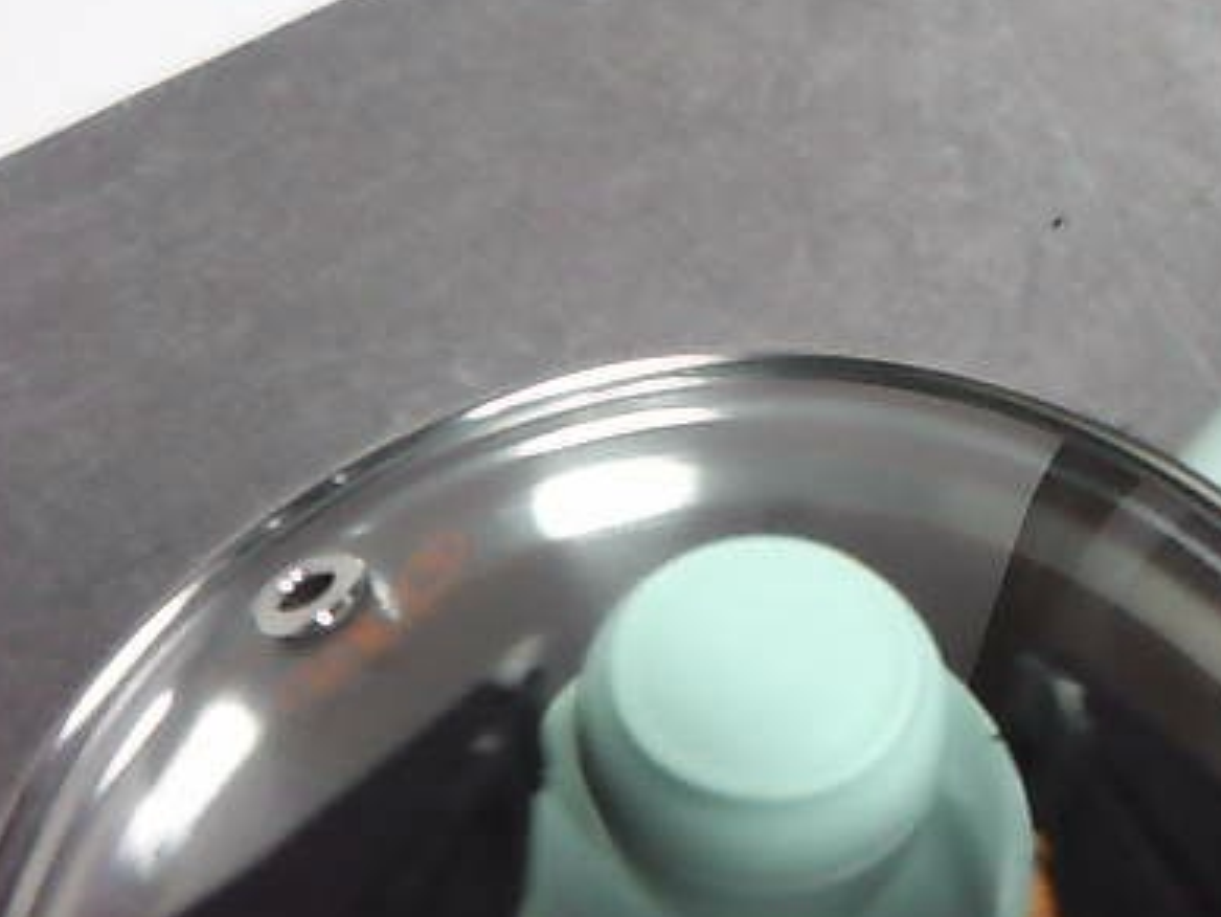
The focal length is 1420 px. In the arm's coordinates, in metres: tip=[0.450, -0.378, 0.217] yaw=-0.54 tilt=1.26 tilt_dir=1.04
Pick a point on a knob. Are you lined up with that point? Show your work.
Knob: at (770, 811)
Where the gripper would land if lowered straight down: (797, 702)
Gap right in the image ≈ -0.002 m
Gap up in the image ≈ -0.015 m
Image right, in the arm's axes = (cos(yaw), sin(yaw)) = (cos(-0.54), sin(-0.54)) = (0.858, -0.514)
Image up, in the arm's axes = (-sin(yaw), cos(yaw)) = (0.514, 0.858)
Move = gap right × image right + gap up × image up = -0.002 × (0.858, -0.514) + (-0.015) × (0.514, 0.858) = (-0.009, -0.012) m
New position = tip + move = (0.450, -0.378) + (-0.009, -0.012) = (0.441, -0.390) m
Length of the move = √((-0.009)² + (-0.012)²) = 0.015 m
Lined up (within 0.02 m)? 0.015 < 0.02, so yes
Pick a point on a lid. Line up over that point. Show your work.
Lid: at (387, 642)
Where the gripper would land if lowered straight down: (797, 702)
Gap right in the image ≈ -0.052 m
Gap up in the image ≈ 0.038 m
Image right, in the arm's axes = (cos(yaw), sin(yaw)) = (cos(-0.54), sin(-0.54)) = (0.858, -0.514)
Image up, in the arm's axes = (-sin(yaw), cos(yaw)) = (0.514, 0.858)
Move = gap right × image right + gap up × image up = -0.052 × (0.858, -0.514) + 0.038 × (0.514, 0.858) = (-0.025, 0.059) m
New position = tip + move = (0.450, -0.378) + (-0.025, 0.059) = (0.425, -0.319) m
Length of the move = √((-0.025)² + 0.059²) = 0.064 m
Lined up before moving (within 0.02 m)? 0.064 ≥ 0.02, so no
